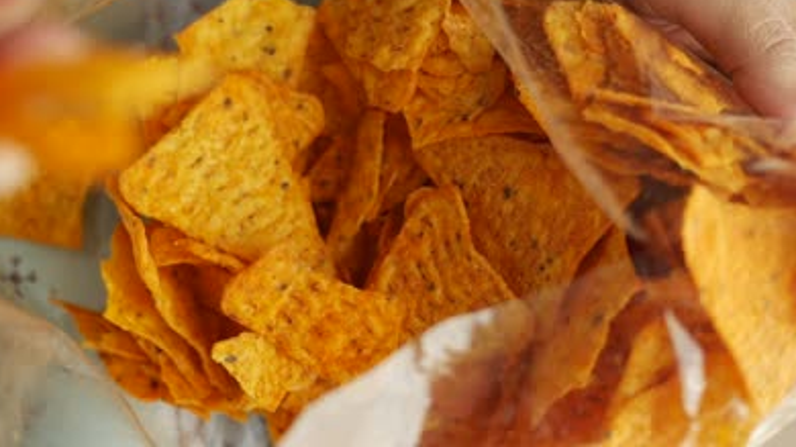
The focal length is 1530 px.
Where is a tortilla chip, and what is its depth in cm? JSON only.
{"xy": [756, 286], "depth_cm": 35.3}
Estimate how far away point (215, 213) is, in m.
0.45
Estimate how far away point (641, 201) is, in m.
0.36
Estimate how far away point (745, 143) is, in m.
0.37
